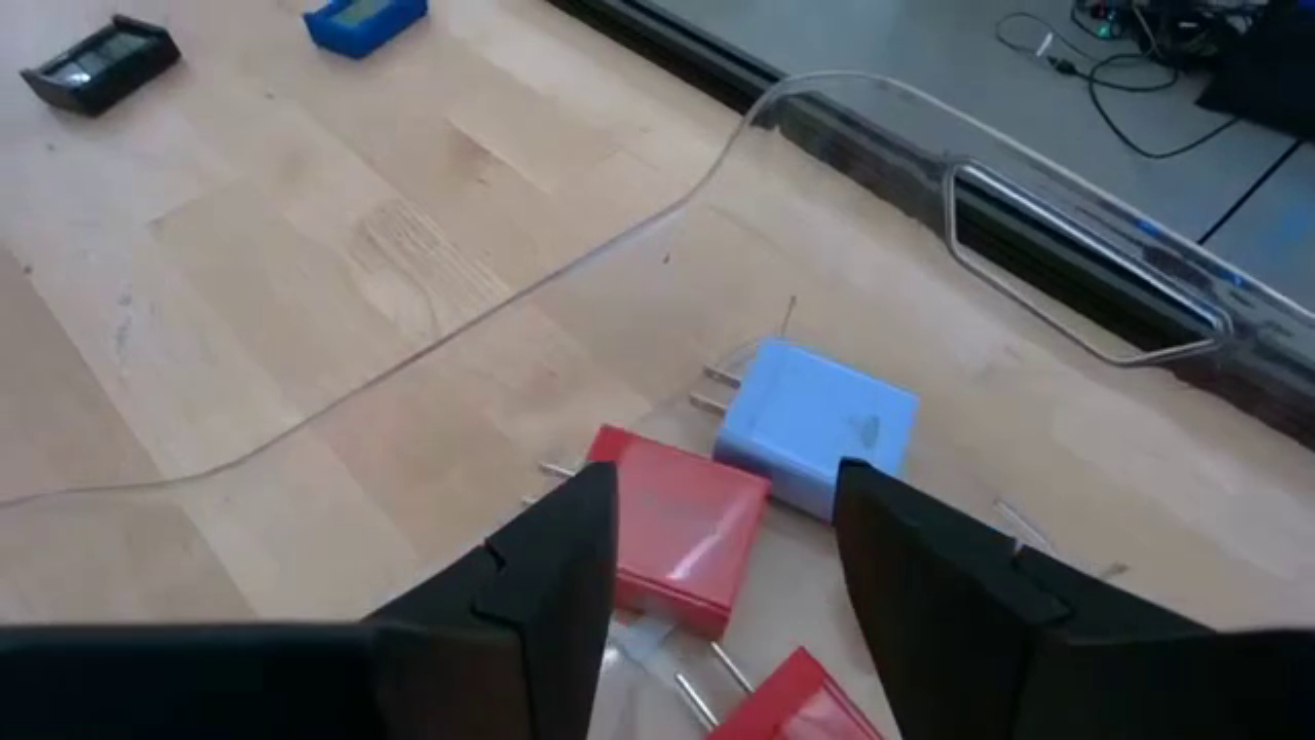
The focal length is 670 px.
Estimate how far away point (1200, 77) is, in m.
1.88
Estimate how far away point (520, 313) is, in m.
0.27
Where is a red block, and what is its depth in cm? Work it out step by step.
Location: (691, 502)
Opposite edges: (633, 607), (687, 452)
Size in the image = √((687 − 633)² + (607 − 452)²) = 164 px
Actual size ≈ 4.8 cm
Distance = focal length × actual size / size in the image = 670 × 4.8 / 164 = 19.6 cm
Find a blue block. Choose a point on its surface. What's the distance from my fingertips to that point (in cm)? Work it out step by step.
Where the fingertips would meet: pixel (724, 485), depth ≈ 10.9 cm
Blue block: pixel (814, 412), depth ≈ 21.6 cm
Forward = object depth − fingertip depth = 21.6 − 10.9 = 10.7 cm
Right of the fingertips ≈ 4.0 cm
Down from the fingertips ≈ -0.5 cm
Straight-line distance = √(forward² + right² + down²) = √(10.7² + 4.0² + (-0.5)²) = 11.4 cm
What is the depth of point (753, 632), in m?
0.20
